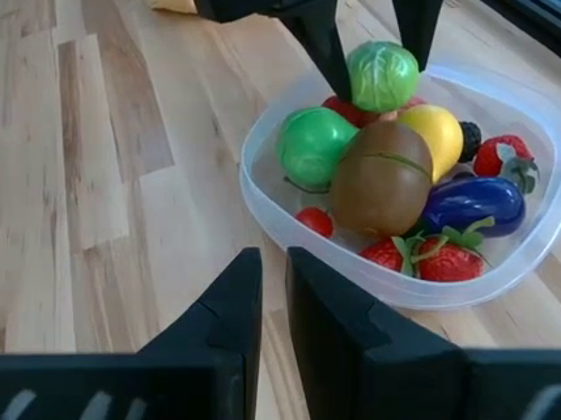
Where along the depth axis is the produce located at (382, 183), counting from the camera?
The depth is 21.5 centimeters.
Tell me how wide the green ball located at (382, 64) is.
About 4.1 centimeters.
The produce located at (382, 183) — how wide is it in reality?
4.7 centimeters wide.
